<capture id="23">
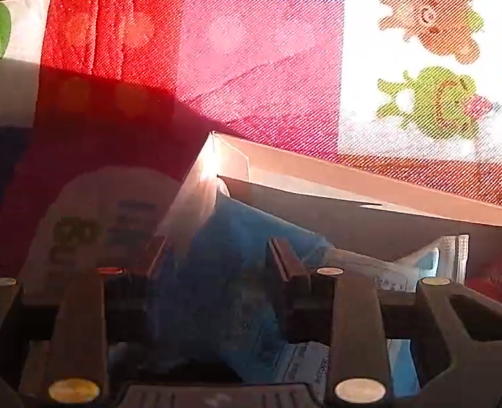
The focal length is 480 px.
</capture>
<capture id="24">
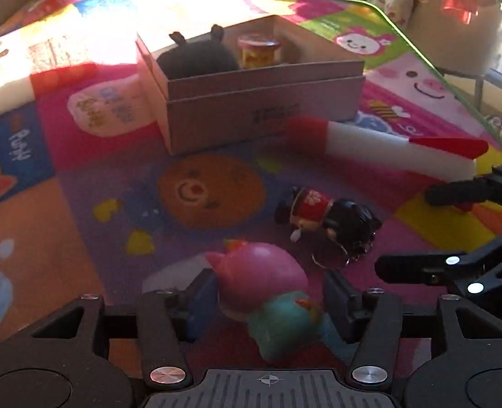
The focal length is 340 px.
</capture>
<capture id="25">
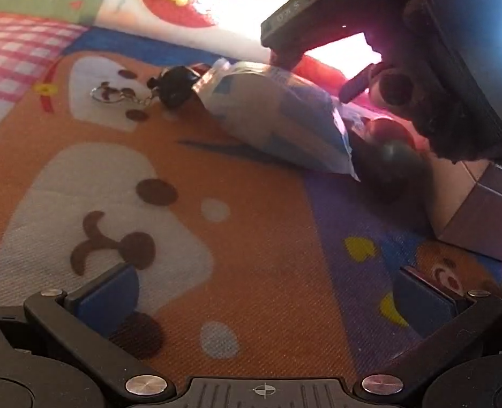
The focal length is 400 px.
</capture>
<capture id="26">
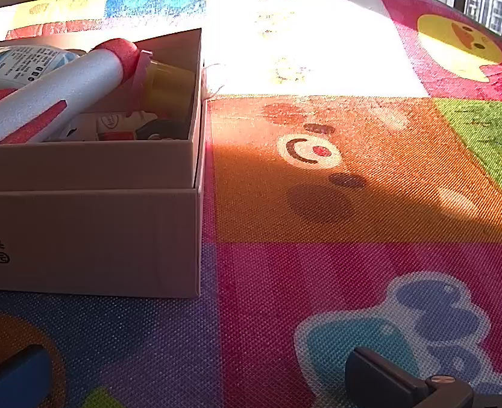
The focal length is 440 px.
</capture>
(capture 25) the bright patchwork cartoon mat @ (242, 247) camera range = 20.3 centimetres
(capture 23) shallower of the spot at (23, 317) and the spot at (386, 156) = the spot at (23, 317)
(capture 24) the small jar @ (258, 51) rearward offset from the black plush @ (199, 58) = 9.1 centimetres
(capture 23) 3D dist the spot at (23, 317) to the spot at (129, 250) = 17.4 centimetres
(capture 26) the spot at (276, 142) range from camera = 29.9 centimetres
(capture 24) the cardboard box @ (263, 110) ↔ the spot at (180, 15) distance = 33.0 centimetres
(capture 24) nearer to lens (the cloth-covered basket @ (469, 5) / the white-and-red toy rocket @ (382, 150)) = the white-and-red toy rocket
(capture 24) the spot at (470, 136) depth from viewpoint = 34.1 centimetres
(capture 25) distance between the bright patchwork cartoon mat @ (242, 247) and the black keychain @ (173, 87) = 13.5 centimetres
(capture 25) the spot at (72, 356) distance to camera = 7.2 centimetres
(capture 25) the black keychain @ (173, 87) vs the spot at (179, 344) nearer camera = the spot at (179, 344)
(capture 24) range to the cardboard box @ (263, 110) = 29.4 centimetres
